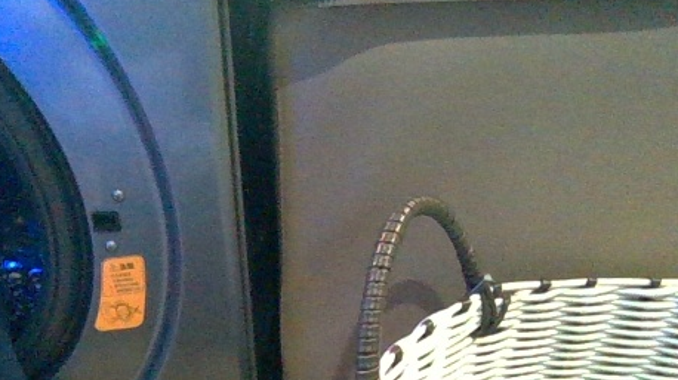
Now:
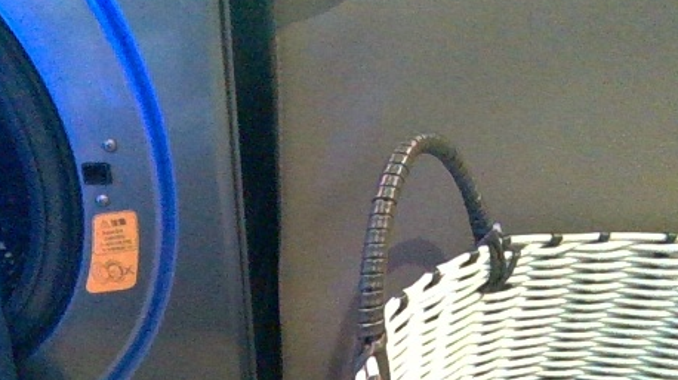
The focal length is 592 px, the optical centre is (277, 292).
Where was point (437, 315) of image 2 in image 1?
[431, 363]
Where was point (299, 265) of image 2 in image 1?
[300, 303]
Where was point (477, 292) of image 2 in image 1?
[469, 336]
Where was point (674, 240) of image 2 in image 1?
[658, 284]
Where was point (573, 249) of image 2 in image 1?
[562, 294]
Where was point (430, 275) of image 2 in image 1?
[423, 327]
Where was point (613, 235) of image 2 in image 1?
[600, 281]
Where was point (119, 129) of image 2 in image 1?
[127, 181]
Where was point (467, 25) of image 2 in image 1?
[460, 85]
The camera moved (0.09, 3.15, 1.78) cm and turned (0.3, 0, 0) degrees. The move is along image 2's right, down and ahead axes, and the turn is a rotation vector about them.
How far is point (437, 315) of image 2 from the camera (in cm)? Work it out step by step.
In image 1: (431, 363)
Lens distortion: small
Corrected for the turn = (431, 363) rotated by (-0.3, 0, 0) degrees = (431, 366)
Shift in y = 366 - 315 = 51 px
Pixels from centre = 366 - 292 = 74 px
Depth = (focal length · move down - pixels from centre · move ahead) / shift = (592 · 3.15 - 74 · 1.78) / 51 = (1864.8 - 131.72) / 51 = 1733.08 / 51 = 34.0 cm
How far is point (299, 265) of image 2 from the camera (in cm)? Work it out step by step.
In image 1: (300, 303)
Lens distortion: small
Corrected for the turn = (300, 303) rotated by (-0.3, 0, 0) degrees = (300, 306)
Shift in y = 306 - 265 = 41 px
Pixels from centre = 306 - 292 = 14 px
Depth = (focal length · move down - pixels from centre · move ahead) / shift = (592 · 3.15 - 14 · 1.78) / 41 = (1864.8 - 24.92) / 41 = 1839.88 / 41 = 44.9 cm
